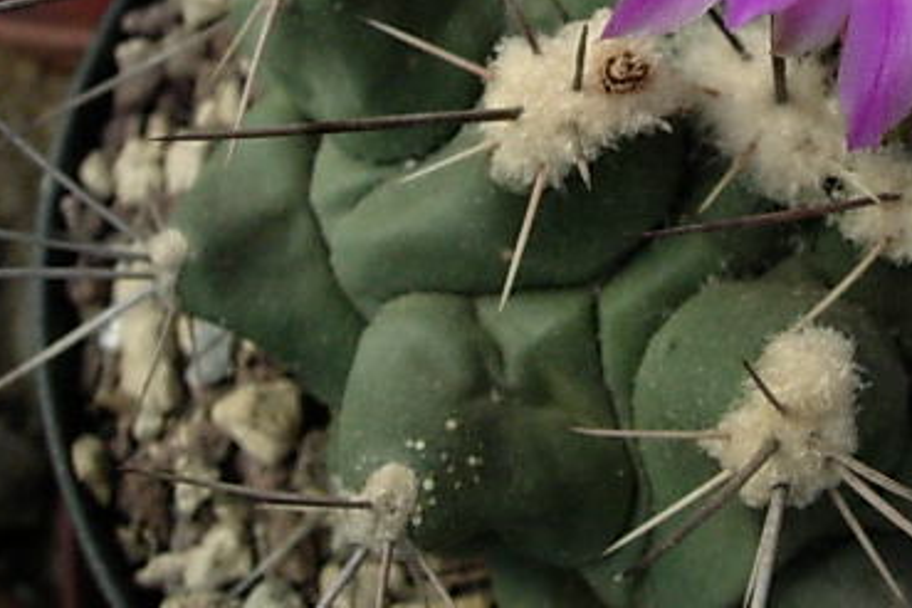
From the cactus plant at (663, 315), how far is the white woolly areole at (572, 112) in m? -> Just about 0.020 m.
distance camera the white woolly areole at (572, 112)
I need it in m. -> The camera is 0.218 m from the white woolly areole at (572, 112).
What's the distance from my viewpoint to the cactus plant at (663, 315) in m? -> It's roughly 0.227 m from the lens.
